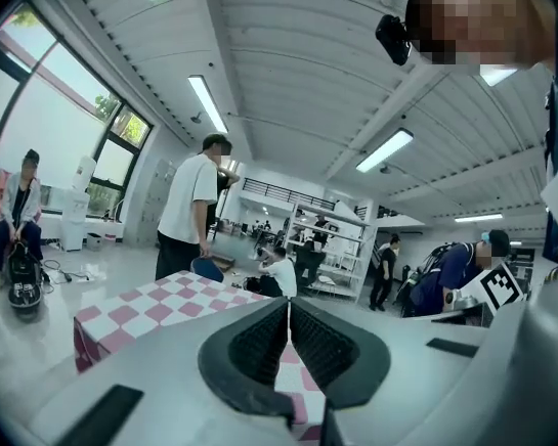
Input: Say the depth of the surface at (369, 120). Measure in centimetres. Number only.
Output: 169.7
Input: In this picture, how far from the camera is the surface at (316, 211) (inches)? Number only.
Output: 134.6
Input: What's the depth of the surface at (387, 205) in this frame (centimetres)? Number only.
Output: 378.4
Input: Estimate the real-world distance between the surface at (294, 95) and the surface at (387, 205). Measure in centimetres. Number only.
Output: 374.8
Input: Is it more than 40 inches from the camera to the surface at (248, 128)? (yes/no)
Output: Yes.
